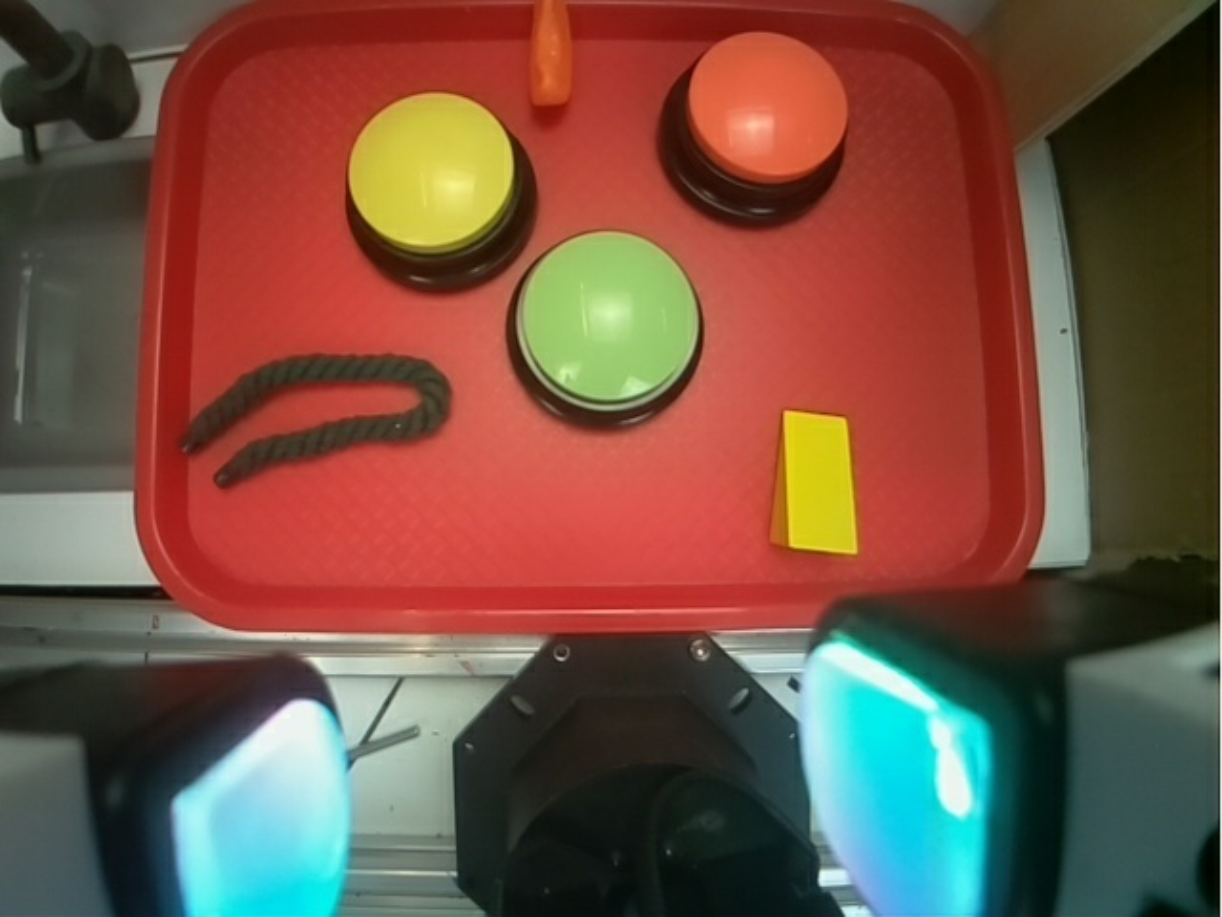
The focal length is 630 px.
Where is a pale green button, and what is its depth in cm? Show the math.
Location: (608, 319)
Edge pixels: (605, 232), (605, 425)
Size in pixels = 425 - 232 = 193 px
True size: about 8.1 cm
Distance = focal length * true size / size in pixels = 630 * 8.1 / 193 = 26.4 cm
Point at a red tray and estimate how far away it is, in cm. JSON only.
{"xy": [573, 554], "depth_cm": 28.5}
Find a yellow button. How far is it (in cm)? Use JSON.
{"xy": [432, 178], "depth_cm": 26.0}
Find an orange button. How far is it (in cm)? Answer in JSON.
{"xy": [766, 107], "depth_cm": 26.7}
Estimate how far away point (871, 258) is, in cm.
29.7
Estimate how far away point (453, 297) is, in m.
0.290
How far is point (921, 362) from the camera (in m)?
0.295
